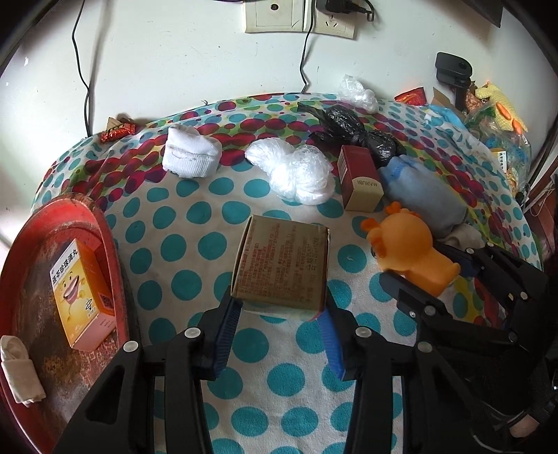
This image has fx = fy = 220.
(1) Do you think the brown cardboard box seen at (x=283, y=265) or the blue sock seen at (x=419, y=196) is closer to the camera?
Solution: The brown cardboard box.
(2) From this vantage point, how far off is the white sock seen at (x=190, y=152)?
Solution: Roughly 16.9 cm.
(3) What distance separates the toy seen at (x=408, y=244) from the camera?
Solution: Roughly 12.7 cm.
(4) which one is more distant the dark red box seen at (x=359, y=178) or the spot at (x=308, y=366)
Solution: The dark red box seen at (x=359, y=178).
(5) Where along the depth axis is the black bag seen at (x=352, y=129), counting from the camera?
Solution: Roughly 21.4 cm.
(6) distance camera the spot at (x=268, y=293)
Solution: Roughly 9.4 cm.
